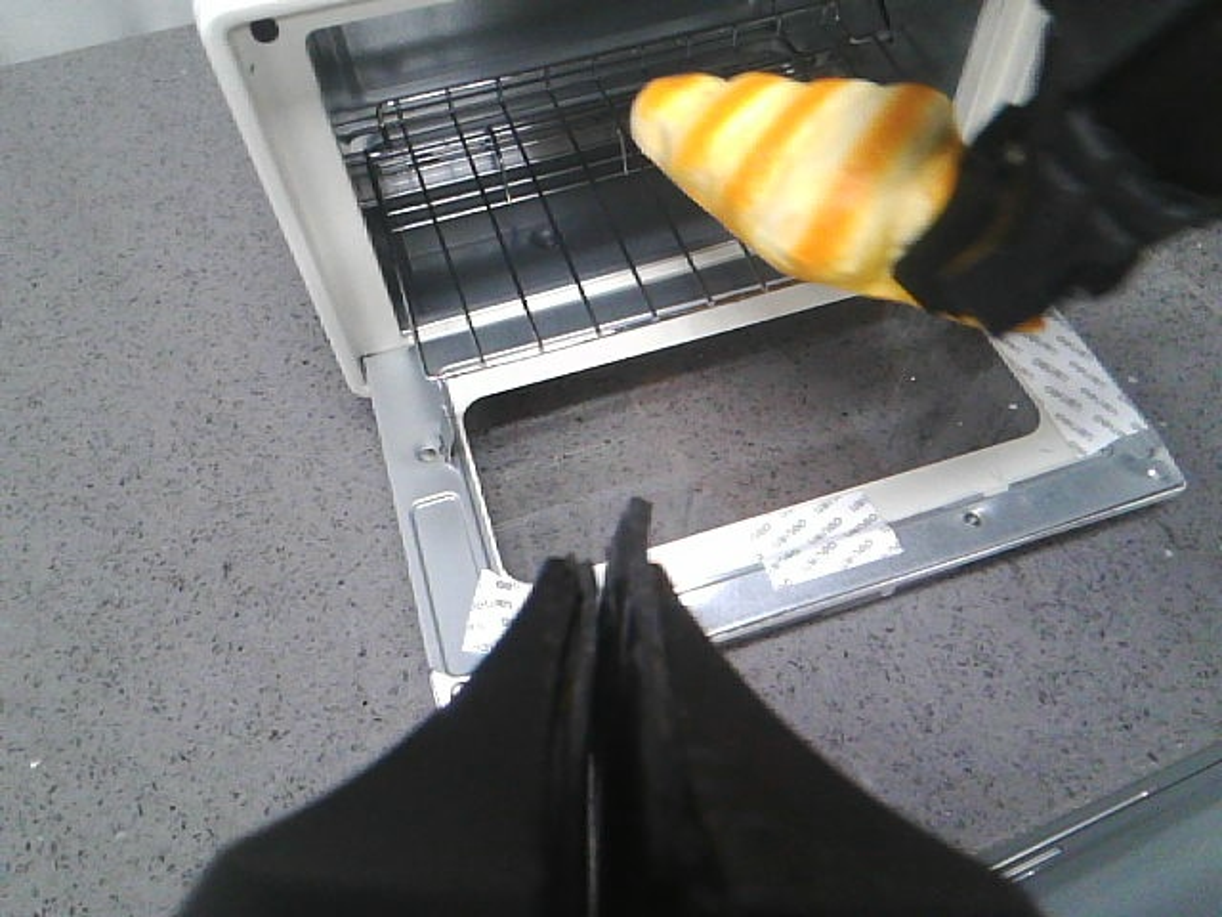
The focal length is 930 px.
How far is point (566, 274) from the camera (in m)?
0.417
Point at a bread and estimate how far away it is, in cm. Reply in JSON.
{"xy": [825, 172], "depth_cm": 29.1}
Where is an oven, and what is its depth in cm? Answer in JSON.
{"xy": [541, 316], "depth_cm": 40.4}
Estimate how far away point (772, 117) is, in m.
0.304
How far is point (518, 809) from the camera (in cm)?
6.4
